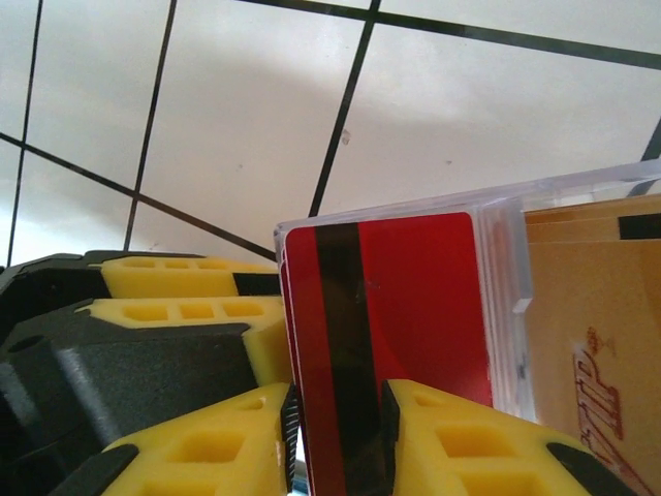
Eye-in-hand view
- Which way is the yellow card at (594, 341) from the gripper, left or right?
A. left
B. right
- B
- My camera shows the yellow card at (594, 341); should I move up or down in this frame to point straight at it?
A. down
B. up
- B
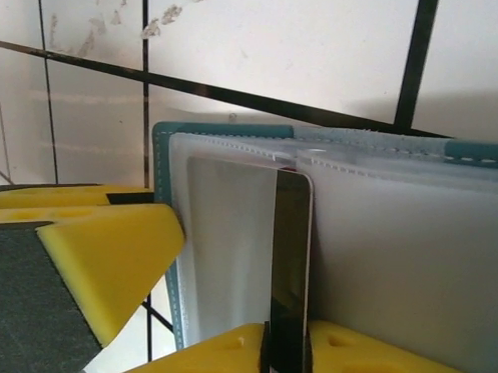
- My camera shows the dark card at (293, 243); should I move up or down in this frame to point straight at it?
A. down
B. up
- B
